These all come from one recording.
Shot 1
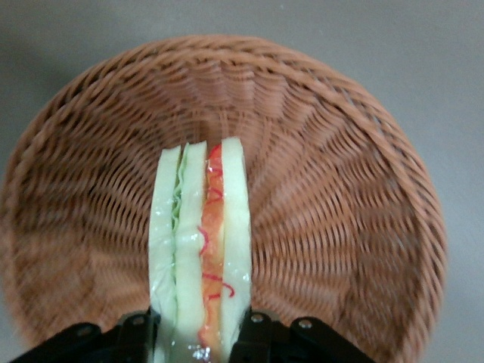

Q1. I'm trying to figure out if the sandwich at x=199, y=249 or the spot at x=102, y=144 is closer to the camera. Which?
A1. The sandwich at x=199, y=249.

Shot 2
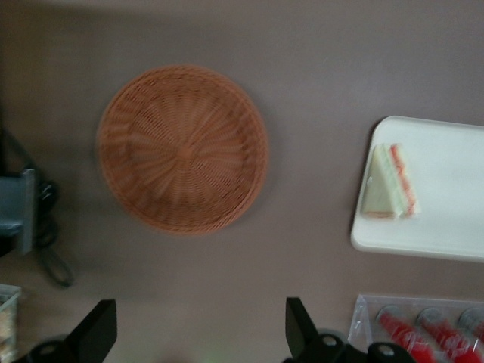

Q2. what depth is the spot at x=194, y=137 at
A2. 0.540 m.

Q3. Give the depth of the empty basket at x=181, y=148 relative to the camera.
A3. 0.545 m.

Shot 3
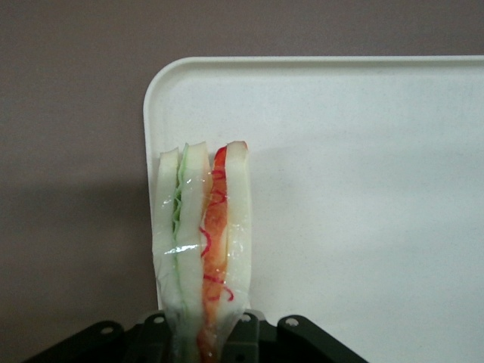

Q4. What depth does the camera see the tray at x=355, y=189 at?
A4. 0.220 m.

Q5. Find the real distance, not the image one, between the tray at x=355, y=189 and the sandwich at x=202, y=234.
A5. 0.136 m.

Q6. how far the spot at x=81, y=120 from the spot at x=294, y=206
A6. 0.161 m.

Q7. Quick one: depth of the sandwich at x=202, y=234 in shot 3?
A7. 0.132 m.

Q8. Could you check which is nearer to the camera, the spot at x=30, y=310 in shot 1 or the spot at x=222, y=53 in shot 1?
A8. The spot at x=222, y=53 in shot 1.

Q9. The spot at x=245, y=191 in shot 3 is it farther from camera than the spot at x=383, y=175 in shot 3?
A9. No.

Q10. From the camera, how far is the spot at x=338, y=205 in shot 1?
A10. 0.215 m.

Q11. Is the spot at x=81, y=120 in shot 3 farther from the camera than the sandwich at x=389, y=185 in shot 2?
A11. No.

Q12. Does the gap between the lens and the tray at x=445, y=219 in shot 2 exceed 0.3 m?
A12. Yes.

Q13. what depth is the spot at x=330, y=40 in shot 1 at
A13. 0.213 m.

